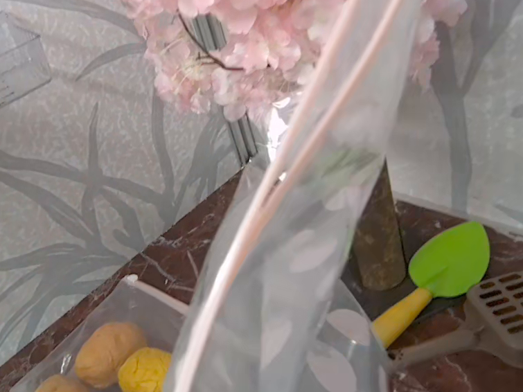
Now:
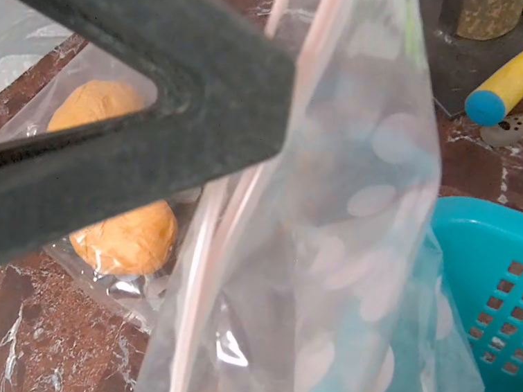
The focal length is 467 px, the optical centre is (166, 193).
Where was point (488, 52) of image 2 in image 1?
[383, 299]
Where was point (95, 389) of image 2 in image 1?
out of view
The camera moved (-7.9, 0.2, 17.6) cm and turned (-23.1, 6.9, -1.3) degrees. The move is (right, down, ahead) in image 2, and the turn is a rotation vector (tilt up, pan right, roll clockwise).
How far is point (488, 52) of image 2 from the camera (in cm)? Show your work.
Match in image 1: (383, 299)
Lens distortion: small, but non-square pixels can throw off triangulation
Depth by eye: about 37.7 cm
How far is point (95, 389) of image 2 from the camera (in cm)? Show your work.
Match in image 1: out of view, so can't triangulate
Depth by eye: about 32.8 cm
